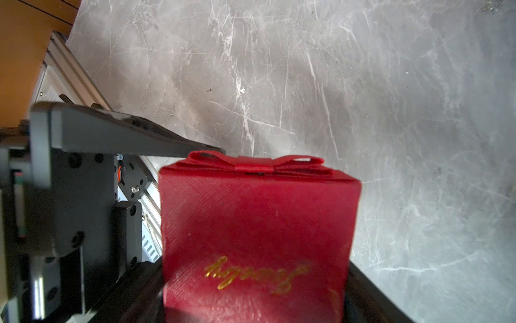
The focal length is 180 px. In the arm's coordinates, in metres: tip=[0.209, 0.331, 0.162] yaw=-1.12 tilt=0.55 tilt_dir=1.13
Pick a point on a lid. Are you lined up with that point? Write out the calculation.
Lid: at (256, 218)
Where the gripper would land: (253, 260)
Error right in the picture ≈ 0.008 m
Error up in the picture ≈ 0.028 m
Picture right, in the arm's axes = (cos(yaw), sin(yaw)) = (cos(-1.12), sin(-1.12)) = (0.436, -0.900)
Picture up, in the arm's axes = (-sin(yaw), cos(yaw)) = (0.900, 0.436)
Move = error right × picture right + error up × picture up = 0.008 × (0.436, -0.900) + 0.028 × (0.900, 0.436) = (0.029, 0.005) m
Goal = tip + move = (0.209, 0.331) + (0.029, 0.005) = (0.238, 0.336) m
Length of the move = √(0.029² + 0.005²) = 0.029 m
Lined up (within 0.02 m)? 0.029 ≥ 0.02, so no
